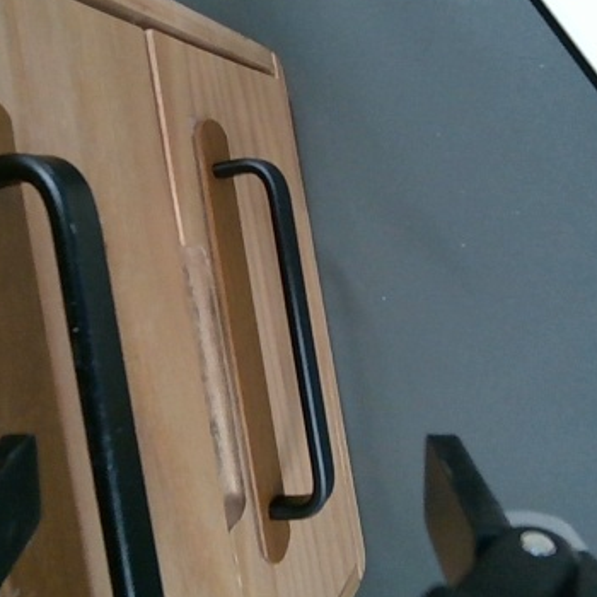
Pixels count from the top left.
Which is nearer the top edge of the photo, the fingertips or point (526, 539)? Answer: the fingertips
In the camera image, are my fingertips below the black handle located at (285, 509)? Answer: no
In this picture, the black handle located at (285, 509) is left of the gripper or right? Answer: right
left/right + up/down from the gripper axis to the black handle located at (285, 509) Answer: right 2 centimetres; down 10 centimetres
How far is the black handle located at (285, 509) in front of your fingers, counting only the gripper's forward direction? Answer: 14 centimetres
